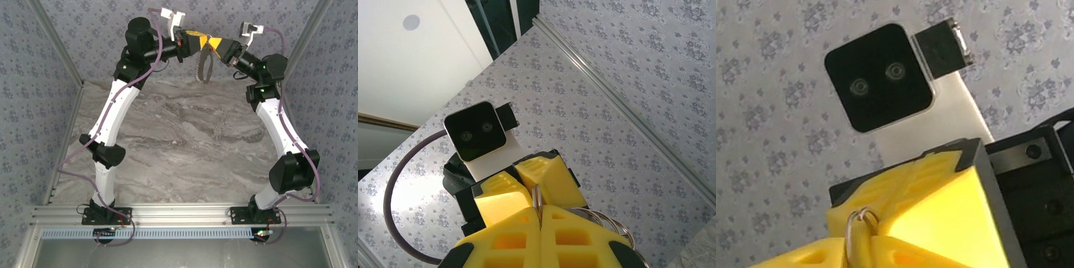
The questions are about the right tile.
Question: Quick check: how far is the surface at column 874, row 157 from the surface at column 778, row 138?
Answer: 16.7 cm

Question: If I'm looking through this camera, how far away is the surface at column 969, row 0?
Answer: 58.6 cm

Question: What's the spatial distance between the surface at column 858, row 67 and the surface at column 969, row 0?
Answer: 44.3 cm

